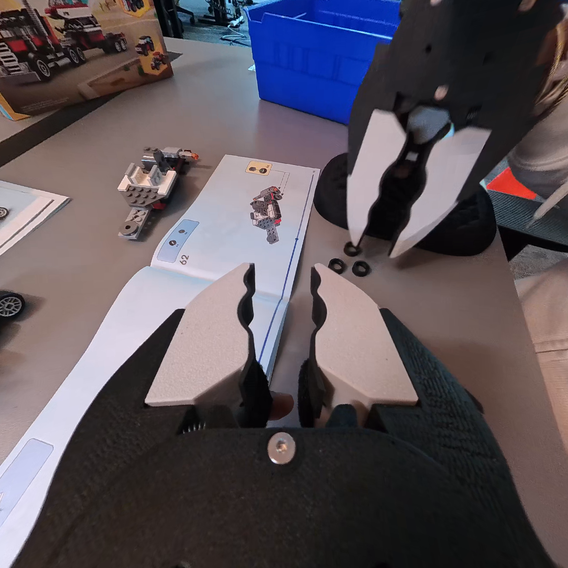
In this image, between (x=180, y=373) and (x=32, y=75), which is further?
(x=32, y=75)

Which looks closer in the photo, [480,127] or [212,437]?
[212,437]

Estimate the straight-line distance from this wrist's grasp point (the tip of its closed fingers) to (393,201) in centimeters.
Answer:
16.6

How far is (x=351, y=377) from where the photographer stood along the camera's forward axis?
2.65 inches

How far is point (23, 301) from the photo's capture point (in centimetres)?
18.4

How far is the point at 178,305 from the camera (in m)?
0.190

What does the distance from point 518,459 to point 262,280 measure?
0.667ft

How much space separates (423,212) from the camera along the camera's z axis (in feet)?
0.544

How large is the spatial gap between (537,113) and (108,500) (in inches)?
12.15

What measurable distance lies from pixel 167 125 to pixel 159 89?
0.132m

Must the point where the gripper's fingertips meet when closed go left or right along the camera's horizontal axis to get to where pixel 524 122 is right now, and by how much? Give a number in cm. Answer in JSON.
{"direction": "right", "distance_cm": 13.2}

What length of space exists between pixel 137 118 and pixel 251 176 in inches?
8.86

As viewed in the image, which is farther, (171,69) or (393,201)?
(171,69)

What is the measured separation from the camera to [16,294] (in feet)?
0.585

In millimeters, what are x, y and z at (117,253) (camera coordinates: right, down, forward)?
(-152, -28, 219)

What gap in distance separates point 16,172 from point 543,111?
511 millimetres

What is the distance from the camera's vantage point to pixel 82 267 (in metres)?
0.208

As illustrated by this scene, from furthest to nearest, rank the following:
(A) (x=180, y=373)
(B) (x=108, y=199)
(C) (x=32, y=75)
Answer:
1. (C) (x=32, y=75)
2. (B) (x=108, y=199)
3. (A) (x=180, y=373)

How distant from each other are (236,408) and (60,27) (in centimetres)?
52.7

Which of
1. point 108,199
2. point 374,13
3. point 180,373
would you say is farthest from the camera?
point 374,13

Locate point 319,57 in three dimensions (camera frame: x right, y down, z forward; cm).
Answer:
(4.7, -29.9, 31.5)

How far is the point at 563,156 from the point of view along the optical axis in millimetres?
199

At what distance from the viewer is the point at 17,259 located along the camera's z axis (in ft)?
0.688

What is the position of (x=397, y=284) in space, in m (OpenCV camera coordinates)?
(0.100, 0.000, 0.211)

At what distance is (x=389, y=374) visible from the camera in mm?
68

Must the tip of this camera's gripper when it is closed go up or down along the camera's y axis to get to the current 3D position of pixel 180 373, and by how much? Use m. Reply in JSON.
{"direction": "down", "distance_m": 0.036}

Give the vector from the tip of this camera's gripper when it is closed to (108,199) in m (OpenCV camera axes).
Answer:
(-0.188, -0.081, 0.113)
